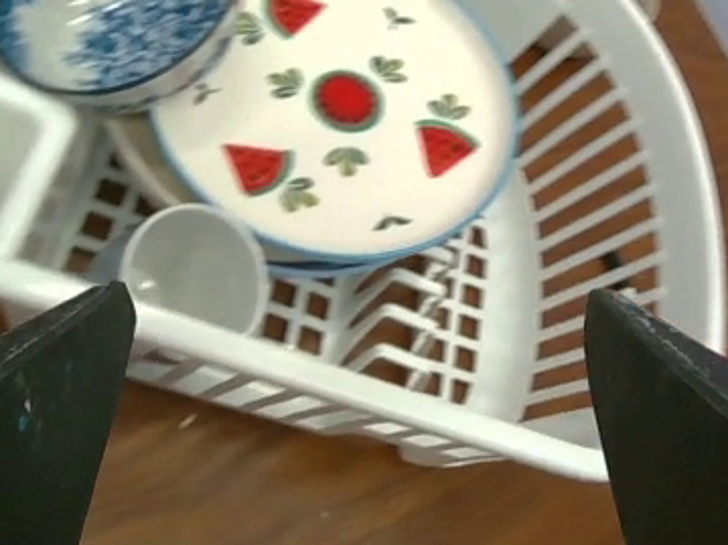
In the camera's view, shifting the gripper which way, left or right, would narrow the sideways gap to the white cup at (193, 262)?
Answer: left
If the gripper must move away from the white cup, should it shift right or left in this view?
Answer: right
